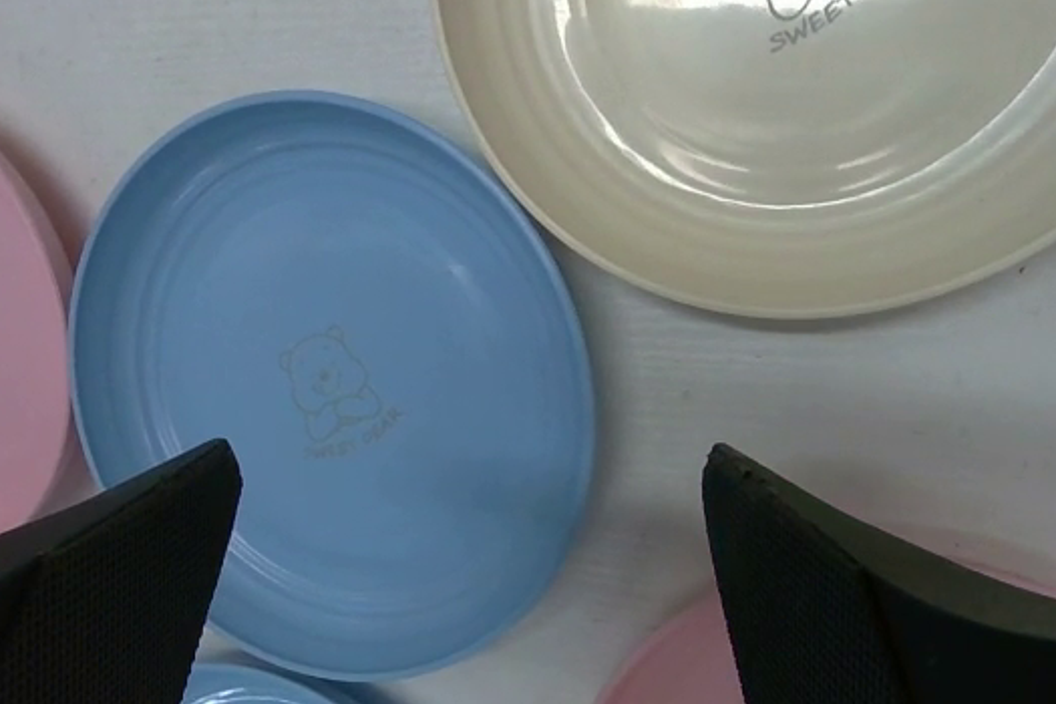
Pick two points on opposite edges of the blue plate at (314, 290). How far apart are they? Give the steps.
Real size ≈ 19.4 cm
Edges: (153, 149), (523, 613)
Size in the image = √((523 − 153)² + (613 − 149)²) = 593 px
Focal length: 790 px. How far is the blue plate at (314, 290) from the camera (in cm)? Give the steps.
Depth = focal length × real size ÷ size in the image = 790 × 19.4 ÷ 593 = 25.8 cm
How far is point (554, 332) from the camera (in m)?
0.245
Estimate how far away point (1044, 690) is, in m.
0.056
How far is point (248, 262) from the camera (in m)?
0.282
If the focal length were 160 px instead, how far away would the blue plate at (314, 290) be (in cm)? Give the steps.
Depth = focal length × real size ÷ size in the image = 160 × 19.4 ÷ 593 = 5.2 cm
